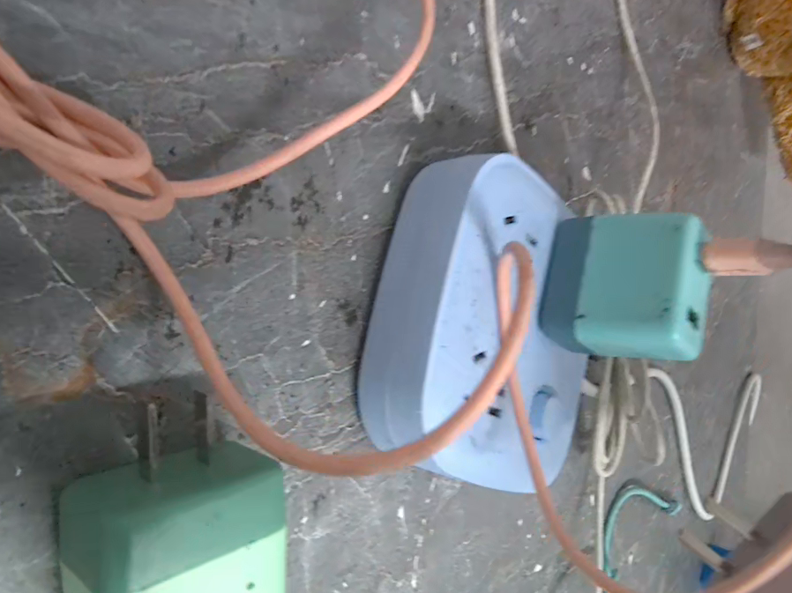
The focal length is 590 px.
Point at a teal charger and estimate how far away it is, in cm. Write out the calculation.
Location: (624, 304)
Opposite edges: (621, 356), (631, 214)
Apparent size = sqrt((631 - 621)^2 + (356 - 214)^2) = 142 px
True size: about 4.3 cm
Distance = focal length * true size / apparent size = 590 * 4.3 / 142 = 17.9 cm
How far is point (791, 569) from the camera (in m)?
0.148
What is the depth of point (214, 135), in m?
0.142
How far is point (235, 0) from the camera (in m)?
0.144
